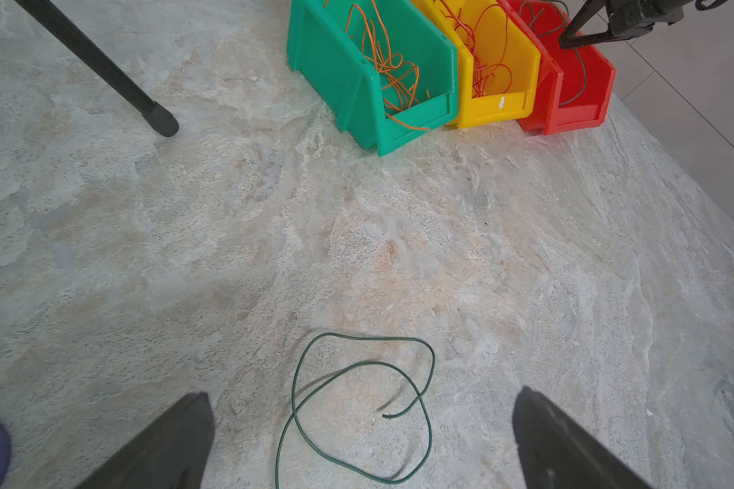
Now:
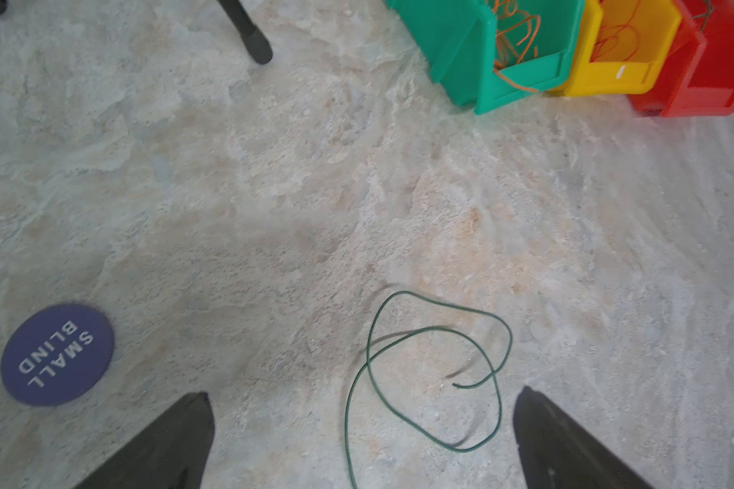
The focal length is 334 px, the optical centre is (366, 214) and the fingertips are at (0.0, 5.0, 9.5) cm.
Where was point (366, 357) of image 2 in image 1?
[292, 408]
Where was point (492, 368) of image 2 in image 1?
[418, 391]
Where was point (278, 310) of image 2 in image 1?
[198, 377]
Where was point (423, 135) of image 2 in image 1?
[335, 180]
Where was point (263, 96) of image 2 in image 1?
[172, 166]
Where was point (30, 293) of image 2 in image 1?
out of view
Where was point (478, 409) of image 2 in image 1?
[412, 435]
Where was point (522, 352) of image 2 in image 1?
[448, 369]
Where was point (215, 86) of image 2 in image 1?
[120, 163]
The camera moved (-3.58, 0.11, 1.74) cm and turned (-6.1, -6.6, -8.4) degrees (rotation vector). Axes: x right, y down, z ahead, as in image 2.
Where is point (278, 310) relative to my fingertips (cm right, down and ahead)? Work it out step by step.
In image 1: (198, 377)
Lens distortion: small
Without the rotation = (198, 377) rotated by (6.1, 6.6, 8.4) degrees = (232, 307)
Parallax in x = 232 - 278 = -46 px
Pixels from centre = 232 - 366 = -134 px
Depth = (focal length × move right - pixels from centre × move ahead) / parallax = (334 × (-3.58) - (-134) × 1.74) / (-46) = (-1195.72 - (-233.16)) / (-46) = -962.56 / (-46) = 20.9 cm
Right of the camera ≈ -5.5 cm
Down from the camera ≈ 5.6 cm
Offset = (right, down, depth) - fingertips = (-5.5, 5.6, 20.9) - (0.0, 5.0, 9.5) = (-5.5, 0.6, 11.4) cm
Between the fingers? no
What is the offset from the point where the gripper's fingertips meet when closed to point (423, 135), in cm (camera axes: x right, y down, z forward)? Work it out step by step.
In image 1: (335, 180)
Lens distortion: small
Without the rotation = (335, 180) rotated by (6.1, 6.6, 8.4) degrees = (381, 142)
Parallax in x = 381 - 423 = -42 px
Pixels from centre = 381 - 366 = 15 px
Depth = (focal length × move right - pixels from centre × move ahead) / parallax = (334 × (-3.58) - 15 × 1.74) / (-42) = (-1195.72 - 26.1) / (-42) = -1221.82 / (-42) = 29.1 cm
Right of the camera ≈ 5.0 cm
Down from the camera ≈ -6.5 cm
Offset = (right, down, depth) - fingertips = (5.0, -6.5, 29.1) - (0.0, 5.0, 9.5) = (5.0, -11.5, 19.6) cm
Between the fingers? no
